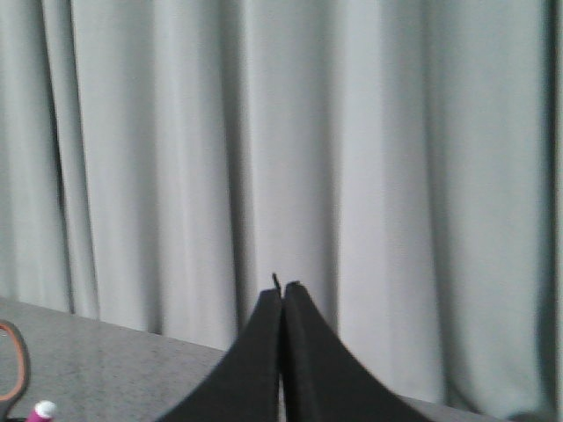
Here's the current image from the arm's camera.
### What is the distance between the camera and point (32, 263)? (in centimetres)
approx. 83.6 centimetres

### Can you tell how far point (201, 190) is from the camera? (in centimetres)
approx. 60.4 centimetres

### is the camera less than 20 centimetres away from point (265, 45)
no

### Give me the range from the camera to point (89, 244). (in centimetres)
approx. 73.7 centimetres

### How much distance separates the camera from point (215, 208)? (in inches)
approx. 24.0 inches

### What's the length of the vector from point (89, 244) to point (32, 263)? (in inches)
approx. 7.4 inches

